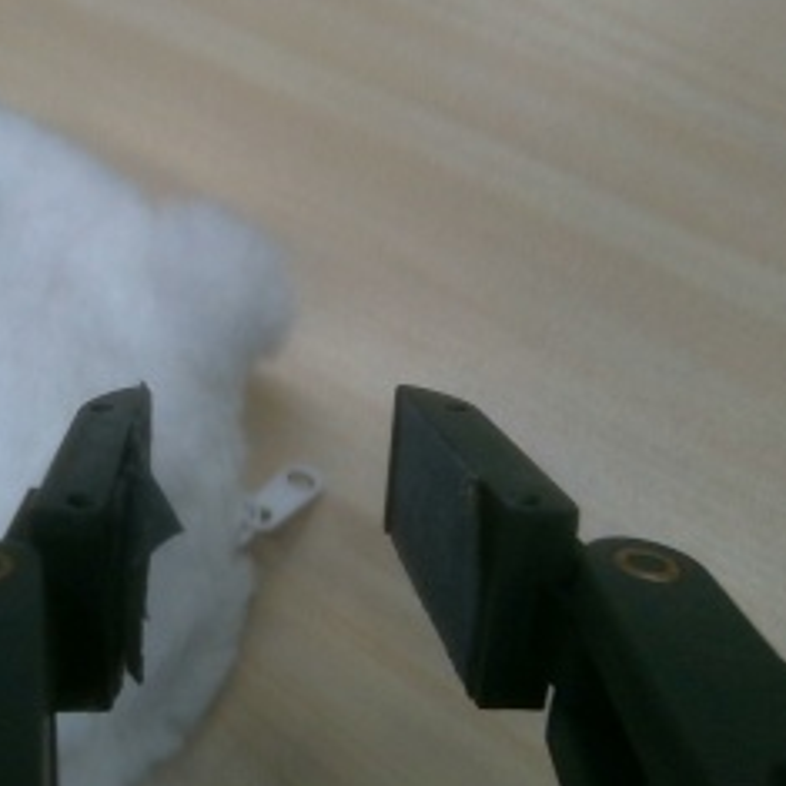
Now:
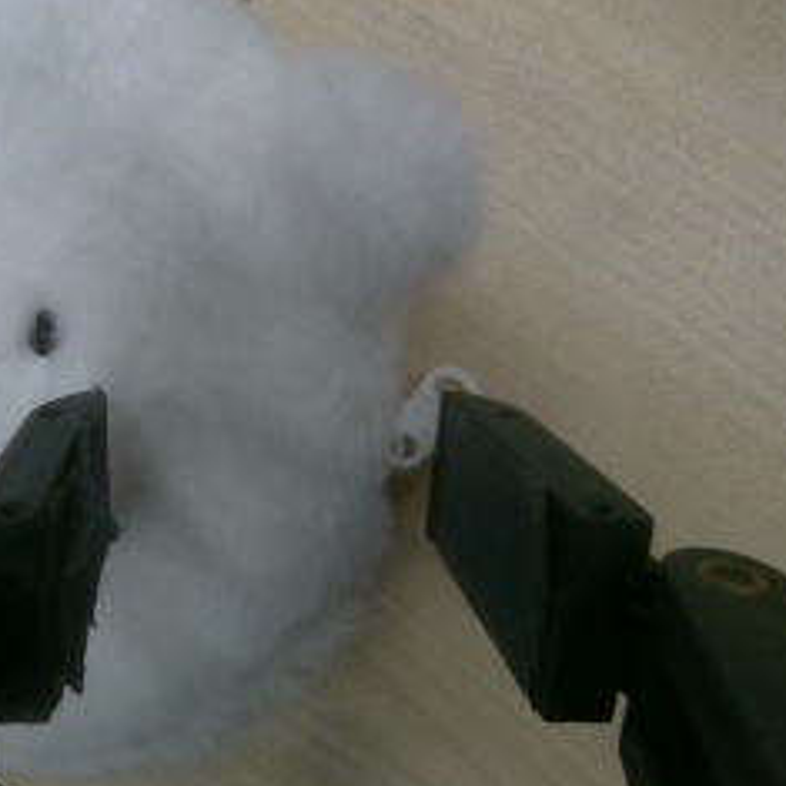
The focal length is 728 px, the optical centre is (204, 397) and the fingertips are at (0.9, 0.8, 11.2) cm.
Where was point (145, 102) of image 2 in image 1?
[59, 242]
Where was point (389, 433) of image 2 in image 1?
[249, 503]
